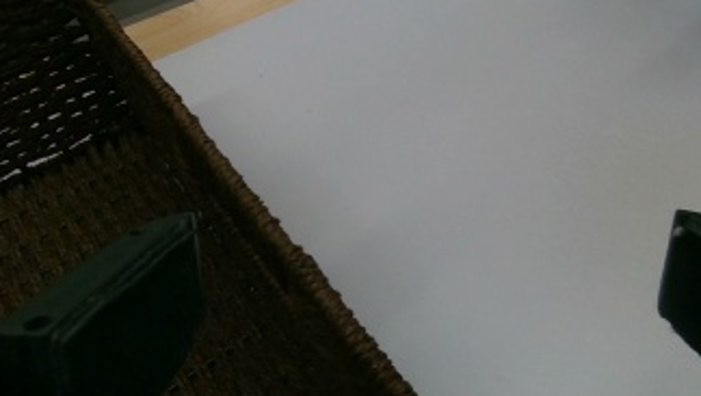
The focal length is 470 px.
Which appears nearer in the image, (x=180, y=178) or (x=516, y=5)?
(x=180, y=178)

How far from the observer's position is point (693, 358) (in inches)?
9.22

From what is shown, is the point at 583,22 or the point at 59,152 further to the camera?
the point at 583,22

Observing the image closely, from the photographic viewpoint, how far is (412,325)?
252 mm

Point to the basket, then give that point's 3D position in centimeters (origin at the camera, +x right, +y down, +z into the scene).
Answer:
(55,156), at (-19.1, -2.7, 31.6)

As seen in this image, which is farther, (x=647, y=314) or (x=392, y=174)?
(x=392, y=174)

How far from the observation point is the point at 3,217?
0.296 meters

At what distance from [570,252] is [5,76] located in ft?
1.115

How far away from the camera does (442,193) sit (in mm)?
305

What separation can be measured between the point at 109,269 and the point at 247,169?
255mm

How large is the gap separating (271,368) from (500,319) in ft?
0.407

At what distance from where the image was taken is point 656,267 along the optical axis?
26.6 centimetres

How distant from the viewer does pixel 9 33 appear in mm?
263

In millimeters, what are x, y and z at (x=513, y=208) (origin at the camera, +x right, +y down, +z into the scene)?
(105, 7, 296)

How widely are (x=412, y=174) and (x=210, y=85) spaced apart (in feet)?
0.583

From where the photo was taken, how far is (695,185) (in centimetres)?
30.1

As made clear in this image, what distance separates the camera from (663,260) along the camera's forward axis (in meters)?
0.269

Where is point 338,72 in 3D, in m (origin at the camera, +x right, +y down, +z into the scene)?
(-0.009, -0.101, 0.381)
